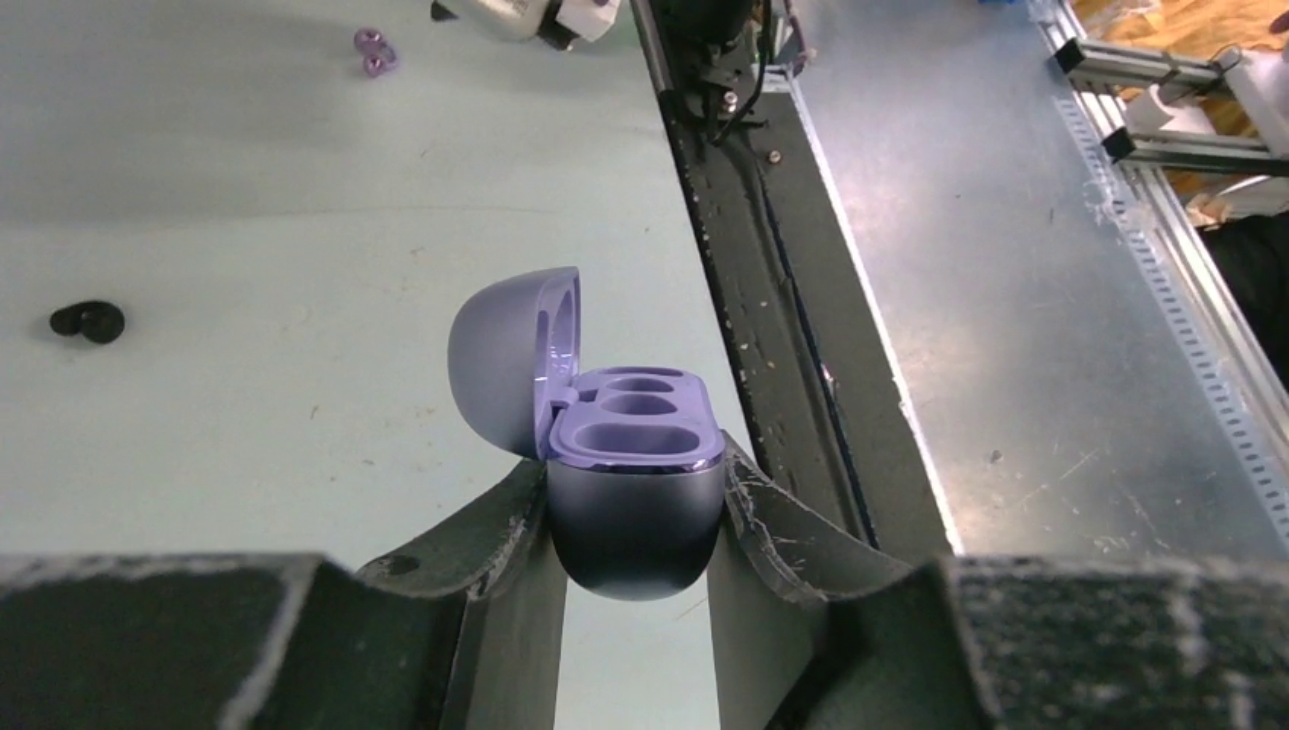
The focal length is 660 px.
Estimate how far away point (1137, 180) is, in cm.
67.9
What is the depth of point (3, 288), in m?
0.30
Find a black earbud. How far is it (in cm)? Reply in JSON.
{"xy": [91, 318], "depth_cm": 30.3}
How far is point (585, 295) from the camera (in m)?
0.41
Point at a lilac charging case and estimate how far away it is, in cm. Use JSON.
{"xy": [619, 429], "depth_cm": 9.9}
